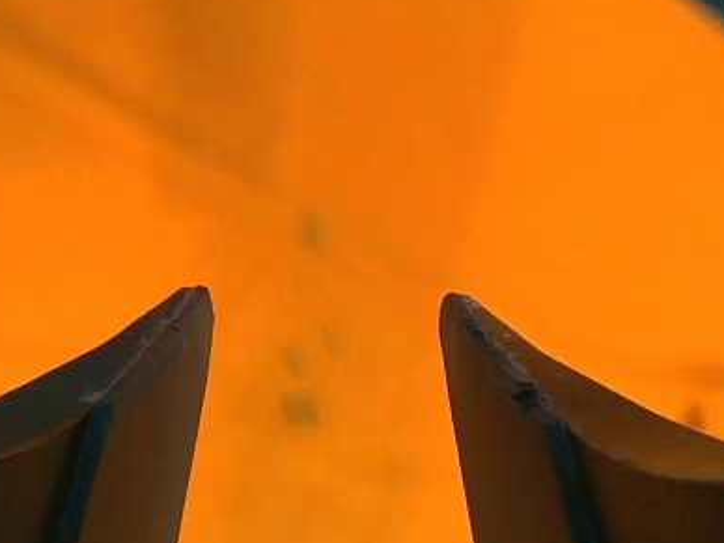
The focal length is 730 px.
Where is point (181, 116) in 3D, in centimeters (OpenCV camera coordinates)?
(-5.4, -4.7, 21.4)

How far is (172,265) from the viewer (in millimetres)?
231

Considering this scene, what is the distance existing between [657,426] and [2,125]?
0.613 ft

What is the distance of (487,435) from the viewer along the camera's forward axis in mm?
113

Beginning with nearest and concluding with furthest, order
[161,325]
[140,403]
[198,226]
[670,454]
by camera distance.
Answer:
[670,454] → [140,403] → [161,325] → [198,226]

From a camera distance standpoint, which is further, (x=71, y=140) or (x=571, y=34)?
(x=571, y=34)

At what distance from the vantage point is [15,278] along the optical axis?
21.8cm

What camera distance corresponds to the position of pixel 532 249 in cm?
26.8

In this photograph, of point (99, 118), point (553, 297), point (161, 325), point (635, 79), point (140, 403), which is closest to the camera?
point (140, 403)

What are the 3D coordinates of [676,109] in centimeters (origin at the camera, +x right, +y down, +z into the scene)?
(11.4, -5.9, 26.4)

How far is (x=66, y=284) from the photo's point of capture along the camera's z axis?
22.3 centimetres

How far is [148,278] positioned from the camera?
0.754ft

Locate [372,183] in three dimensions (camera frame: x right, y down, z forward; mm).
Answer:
(3, -29, 240)

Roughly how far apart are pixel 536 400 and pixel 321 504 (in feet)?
0.68

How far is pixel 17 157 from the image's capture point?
204 millimetres

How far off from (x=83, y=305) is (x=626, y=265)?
0.648ft

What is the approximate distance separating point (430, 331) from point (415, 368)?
0.051 feet

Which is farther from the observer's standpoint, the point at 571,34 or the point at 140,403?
the point at 571,34

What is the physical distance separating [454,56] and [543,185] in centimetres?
5.9

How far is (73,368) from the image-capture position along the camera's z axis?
0.10 meters

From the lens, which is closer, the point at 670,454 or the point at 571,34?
the point at 670,454

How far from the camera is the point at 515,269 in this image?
269 millimetres

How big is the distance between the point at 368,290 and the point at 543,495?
17.3 cm
